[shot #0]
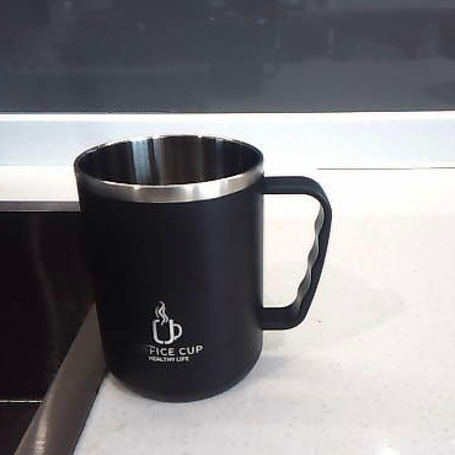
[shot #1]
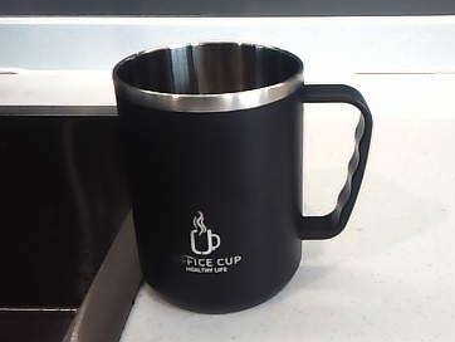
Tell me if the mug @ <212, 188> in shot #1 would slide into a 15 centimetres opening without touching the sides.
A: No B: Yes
B
